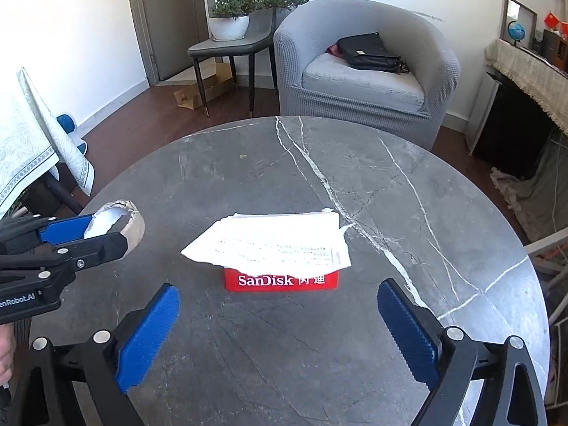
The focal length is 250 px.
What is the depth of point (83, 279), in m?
0.165
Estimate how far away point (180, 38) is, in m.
1.933
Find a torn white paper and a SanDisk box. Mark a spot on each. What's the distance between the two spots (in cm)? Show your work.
Torn white paper: pixel (299, 245), depth ~ 12.1 cm
SanDisk box: pixel (238, 281), depth ~ 16.0 cm
Offset in the image plane ~ 4.7 cm
Depth offset = 16.0 - 12.1 = 3.9 cm
Total distance = sqrt(offset in the image plane**2 + depth offset**2) = sqrt(4.7**2 + 3.9**2) = 6.1 cm
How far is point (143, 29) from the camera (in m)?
1.540
